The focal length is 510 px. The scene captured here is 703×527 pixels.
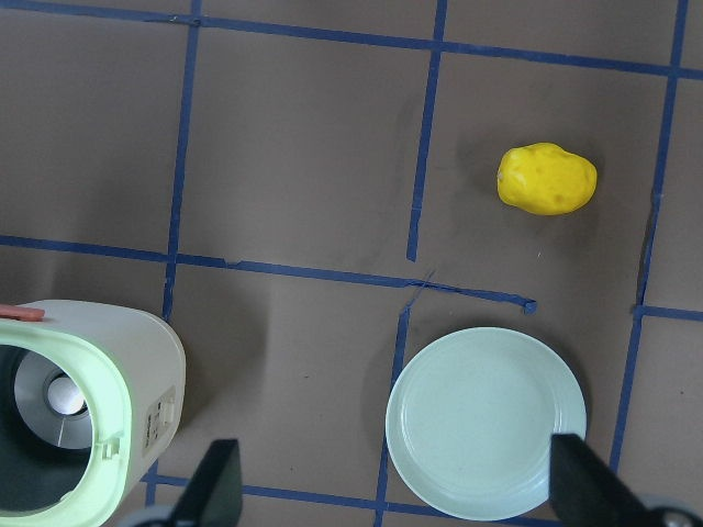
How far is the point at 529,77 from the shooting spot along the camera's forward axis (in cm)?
50.4

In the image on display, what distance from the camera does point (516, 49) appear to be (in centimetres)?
50.2

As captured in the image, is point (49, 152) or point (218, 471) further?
point (49, 152)

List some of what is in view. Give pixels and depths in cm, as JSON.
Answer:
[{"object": "small control panel", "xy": [162, 415], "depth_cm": 45.0}]

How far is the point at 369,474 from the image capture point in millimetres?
538

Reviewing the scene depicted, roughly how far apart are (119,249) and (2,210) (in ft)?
0.423

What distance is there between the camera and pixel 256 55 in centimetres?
50.7

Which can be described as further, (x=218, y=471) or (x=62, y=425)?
(x=62, y=425)

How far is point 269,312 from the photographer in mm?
527

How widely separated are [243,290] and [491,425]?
0.292 meters

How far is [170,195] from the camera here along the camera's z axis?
0.520m

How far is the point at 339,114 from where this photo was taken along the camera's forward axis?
51.0 centimetres

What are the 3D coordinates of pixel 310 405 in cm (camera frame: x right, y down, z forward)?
(-5.0, 15.3, 53.4)

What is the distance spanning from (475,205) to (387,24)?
200 mm

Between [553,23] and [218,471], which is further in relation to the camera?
[553,23]

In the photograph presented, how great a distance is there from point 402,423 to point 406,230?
0.198 m

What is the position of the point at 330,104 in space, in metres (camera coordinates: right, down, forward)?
(-0.028, -0.156, 0.510)

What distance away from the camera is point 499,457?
526mm
